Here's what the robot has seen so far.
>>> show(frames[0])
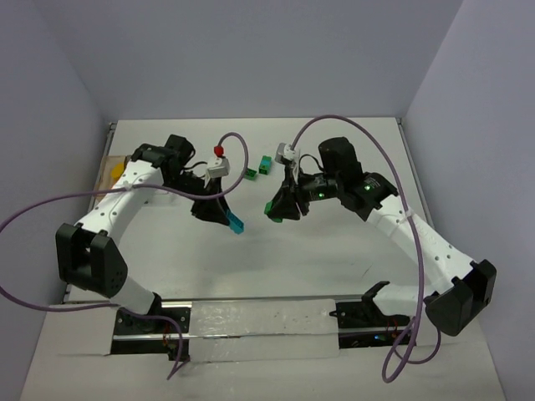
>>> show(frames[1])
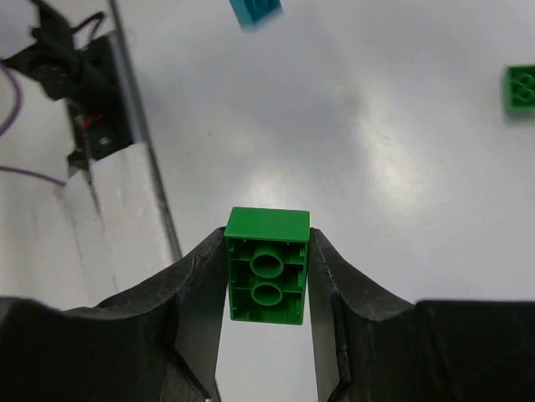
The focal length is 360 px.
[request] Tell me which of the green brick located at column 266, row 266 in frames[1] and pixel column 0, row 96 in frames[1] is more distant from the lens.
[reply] Pixel column 0, row 96 in frames[1].
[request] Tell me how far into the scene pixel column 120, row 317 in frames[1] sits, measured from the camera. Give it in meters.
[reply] ~0.056 m.
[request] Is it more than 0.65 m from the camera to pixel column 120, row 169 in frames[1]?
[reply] No.
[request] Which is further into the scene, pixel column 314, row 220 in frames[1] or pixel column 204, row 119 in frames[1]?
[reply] Pixel column 204, row 119 in frames[1].
